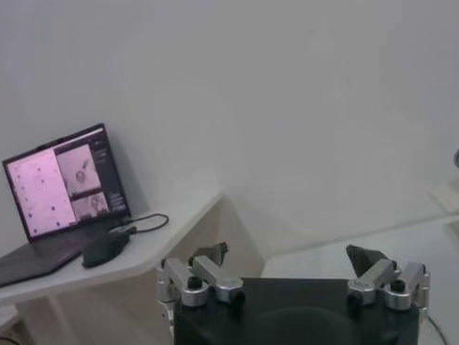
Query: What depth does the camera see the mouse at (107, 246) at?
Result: Somewhere near 53.0 centimeters.
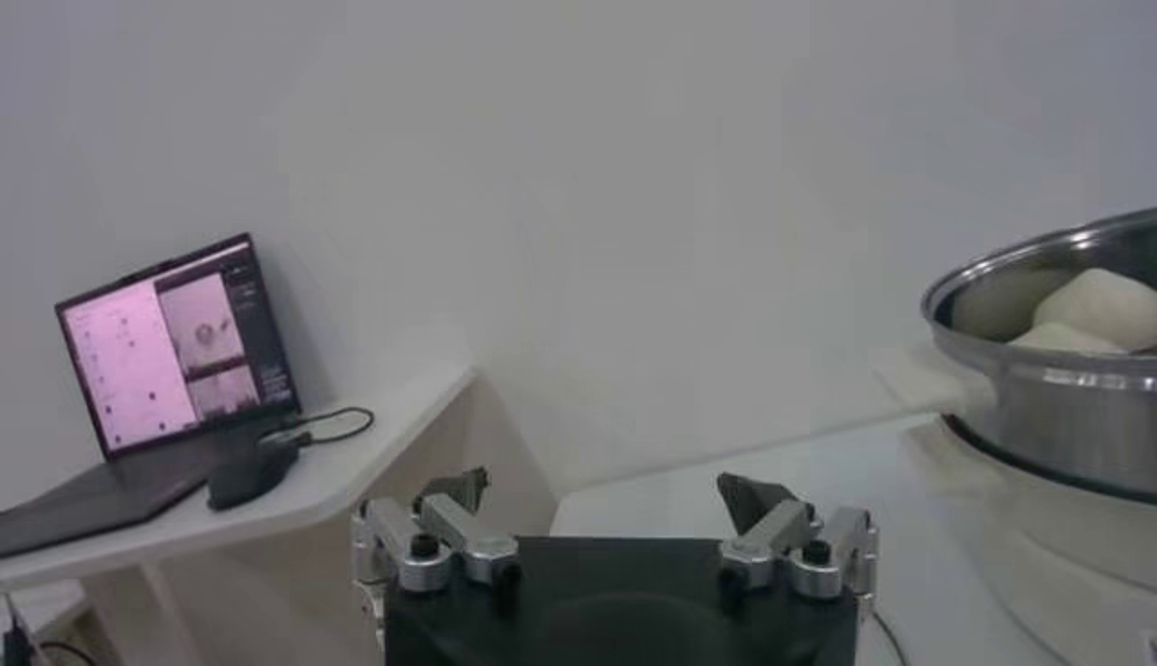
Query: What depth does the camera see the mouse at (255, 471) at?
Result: Somewhere near 52.9 centimeters.
